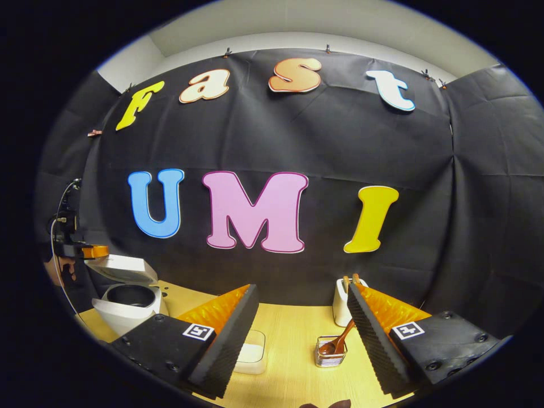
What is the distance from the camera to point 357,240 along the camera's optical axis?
0.602 m

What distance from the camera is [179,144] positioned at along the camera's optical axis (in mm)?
578

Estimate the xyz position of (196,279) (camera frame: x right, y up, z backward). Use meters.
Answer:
(-0.353, -0.377, -0.713)

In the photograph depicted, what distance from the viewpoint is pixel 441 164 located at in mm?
502

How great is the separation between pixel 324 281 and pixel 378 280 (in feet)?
0.797

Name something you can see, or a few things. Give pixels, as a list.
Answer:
- rice cooker (124, 297)

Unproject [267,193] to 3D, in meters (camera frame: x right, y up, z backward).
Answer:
(-0.016, 0.038, -0.577)

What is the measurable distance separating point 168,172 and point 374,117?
795mm

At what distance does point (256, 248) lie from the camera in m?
0.621

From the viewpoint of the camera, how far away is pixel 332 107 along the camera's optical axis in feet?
1.779

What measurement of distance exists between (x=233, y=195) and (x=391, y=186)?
1.818 feet

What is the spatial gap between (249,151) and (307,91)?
343mm

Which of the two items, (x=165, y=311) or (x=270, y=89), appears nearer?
(x=165, y=311)

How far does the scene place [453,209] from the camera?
48.1 cm

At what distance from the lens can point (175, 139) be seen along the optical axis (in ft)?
1.892

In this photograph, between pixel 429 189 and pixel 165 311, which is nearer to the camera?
pixel 165 311

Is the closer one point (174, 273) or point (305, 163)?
point (305, 163)

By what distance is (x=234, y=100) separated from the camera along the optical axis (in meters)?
0.554
